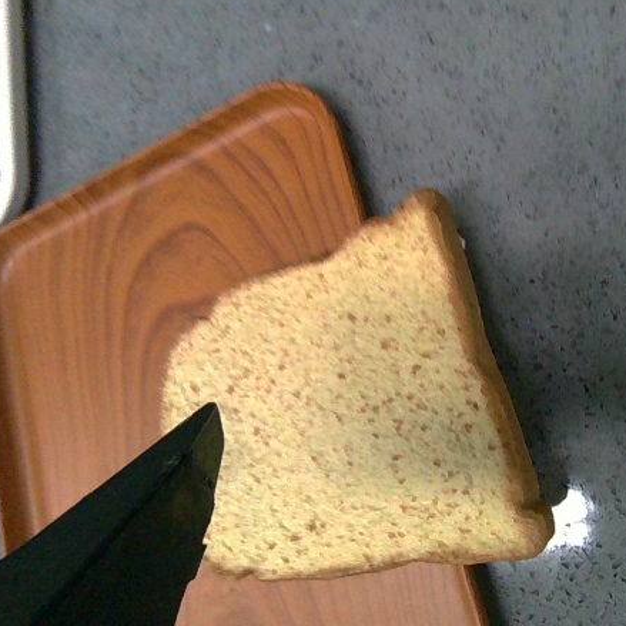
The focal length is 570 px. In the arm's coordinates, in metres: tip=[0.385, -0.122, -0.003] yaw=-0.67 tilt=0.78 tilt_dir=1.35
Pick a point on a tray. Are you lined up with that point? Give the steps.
Tray: at (99, 313)
Spot straight below the gripper: (523, 404)
Error right in the picture ≈ -0.204 m
Error up in the picture ≈ 0.036 m
Picture right, in the arm's axes = (cos(yaw), sin(yaw)) = (cos(-0.67), sin(-0.67)) = (0.784, -0.621)
Picture up, in the arm's axes = (-sin(yaw), cos(yaw)) = (0.621, 0.784)
Move = error right × picture right + error up × picture up = -0.204 × (0.784, -0.621) + 0.036 × (0.621, 0.784) = (-0.138, 0.155) m
Target = tip + move = (0.385, -0.122) + (-0.138, 0.155) = (0.247, 0.033) m
Length of the move = √((-0.138)² + 0.155²) = 0.208 m
Lined up (within 0.02 m)? 0.208 ≥ 0.02, so no
